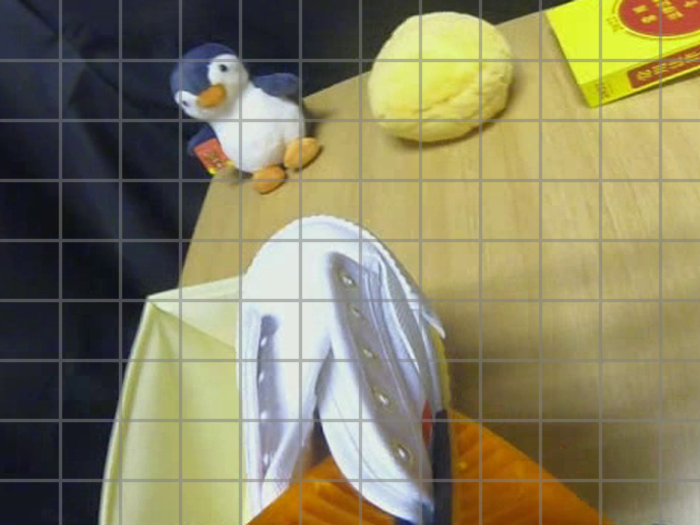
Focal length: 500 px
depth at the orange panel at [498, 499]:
9.5 cm
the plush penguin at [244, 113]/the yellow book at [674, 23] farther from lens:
The plush penguin
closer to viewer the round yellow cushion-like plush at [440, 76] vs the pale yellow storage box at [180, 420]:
The pale yellow storage box
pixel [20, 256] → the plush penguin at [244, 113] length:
58.9 cm
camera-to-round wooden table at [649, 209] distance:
36.5 cm
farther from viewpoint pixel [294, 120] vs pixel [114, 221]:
Pixel [114, 221]
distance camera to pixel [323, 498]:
10.2 cm
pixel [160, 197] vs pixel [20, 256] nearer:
Pixel [20, 256]
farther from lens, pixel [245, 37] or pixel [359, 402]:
Pixel [245, 37]
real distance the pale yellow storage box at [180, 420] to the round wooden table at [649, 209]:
43.3 cm
